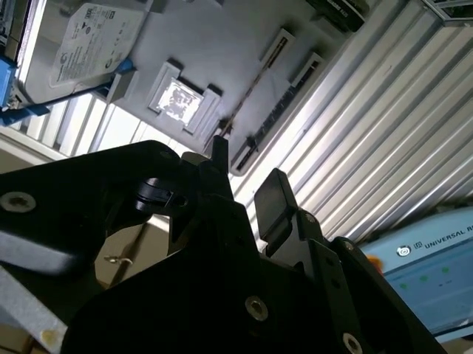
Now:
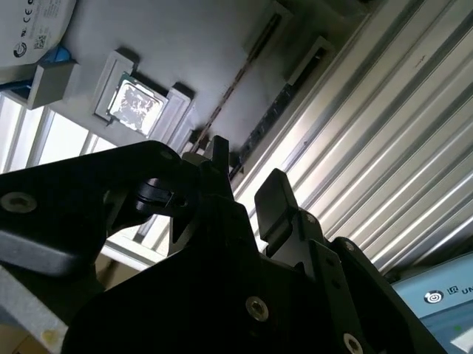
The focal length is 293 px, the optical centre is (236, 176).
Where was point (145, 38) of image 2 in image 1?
[188, 52]
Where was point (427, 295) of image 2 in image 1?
[398, 249]
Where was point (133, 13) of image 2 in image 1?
[180, 35]
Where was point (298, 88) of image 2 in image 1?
[298, 89]
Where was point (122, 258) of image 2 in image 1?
[156, 221]
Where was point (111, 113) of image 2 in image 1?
[161, 107]
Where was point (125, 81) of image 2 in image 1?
[173, 83]
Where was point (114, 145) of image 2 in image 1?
[159, 131]
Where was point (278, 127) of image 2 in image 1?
[284, 117]
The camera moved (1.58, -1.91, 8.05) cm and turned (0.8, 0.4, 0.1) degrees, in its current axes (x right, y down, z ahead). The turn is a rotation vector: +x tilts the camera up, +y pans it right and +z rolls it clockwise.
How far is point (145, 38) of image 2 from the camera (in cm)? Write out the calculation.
In image 1: (188, 52)
Lens distortion: small
With the camera's turn undone = (188, 52) rotated by (-0.8, -0.4, -0.1) degrees = (186, 57)
Disparity in x = 186 - 145 = 41 px
Pixels from centre = 186 - 236 = -50 px
Depth = (focal length · move right - pixels from centre · move ahead) / disparity = (293 · 1.58 - (-50) · 8.05) / 41 = (462.94 - (-402.5)) / 41 = 865.44 / 41 = 21.1 cm
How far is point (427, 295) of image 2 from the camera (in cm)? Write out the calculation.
In image 1: (398, 249)
Lens distortion: small
With the camera's turn undone = (398, 249) rotated by (-0.8, -0.4, -0.1) degrees = (396, 253)
Disparity in y = 253 - 295 = -42 px
Pixels from centre = 253 - 176 = 77 px
Depth = (focal length · move down - pixels from centre · move ahead) / disparity = (293 · (-1.91) - 77 · 8.05) / (-42) = (-559.63 - 619.85) / (-42) = -1179.48 / (-42) = 28.1 cm
